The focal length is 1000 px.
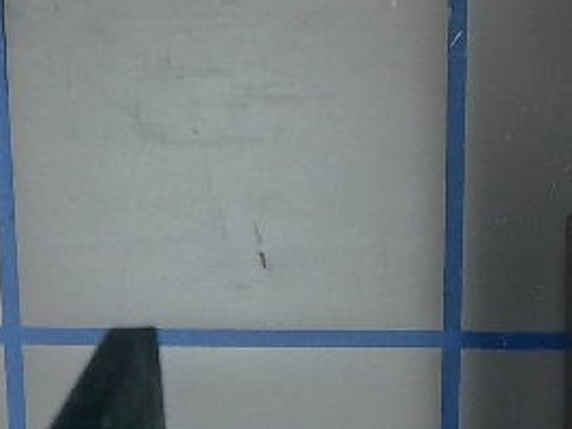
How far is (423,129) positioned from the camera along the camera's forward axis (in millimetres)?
516

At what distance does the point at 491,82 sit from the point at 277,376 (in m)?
0.20

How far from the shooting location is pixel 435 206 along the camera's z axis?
0.53 metres

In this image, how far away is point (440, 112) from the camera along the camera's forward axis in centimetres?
51.3

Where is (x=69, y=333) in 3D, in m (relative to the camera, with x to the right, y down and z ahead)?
(-0.116, 0.063, 0.570)

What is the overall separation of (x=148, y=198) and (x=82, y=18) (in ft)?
0.33

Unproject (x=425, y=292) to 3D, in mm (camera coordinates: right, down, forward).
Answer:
(75, 42, 539)

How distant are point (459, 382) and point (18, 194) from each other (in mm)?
257

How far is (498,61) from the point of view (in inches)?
19.75

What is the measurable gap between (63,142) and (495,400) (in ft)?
0.88

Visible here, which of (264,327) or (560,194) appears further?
(264,327)

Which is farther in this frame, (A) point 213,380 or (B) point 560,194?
(A) point 213,380

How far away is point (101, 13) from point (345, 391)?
24.0cm

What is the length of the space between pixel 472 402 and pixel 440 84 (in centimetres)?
17.5

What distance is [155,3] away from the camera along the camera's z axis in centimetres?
51.5

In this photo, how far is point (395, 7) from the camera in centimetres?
50.1

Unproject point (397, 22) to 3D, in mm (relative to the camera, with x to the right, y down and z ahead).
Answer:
(56, -98, 503)

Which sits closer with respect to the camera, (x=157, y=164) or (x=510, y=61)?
(x=510, y=61)

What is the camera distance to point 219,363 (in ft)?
1.85

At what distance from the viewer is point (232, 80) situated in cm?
52.1

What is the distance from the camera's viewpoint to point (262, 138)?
20.77 inches
